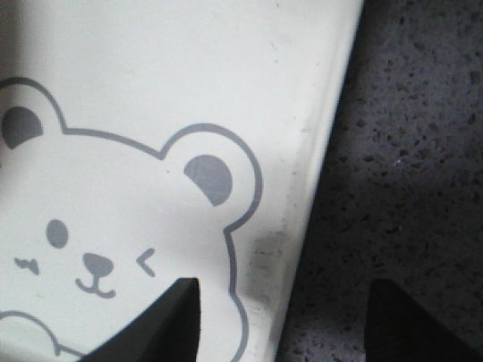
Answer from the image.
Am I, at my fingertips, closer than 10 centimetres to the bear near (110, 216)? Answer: Yes.
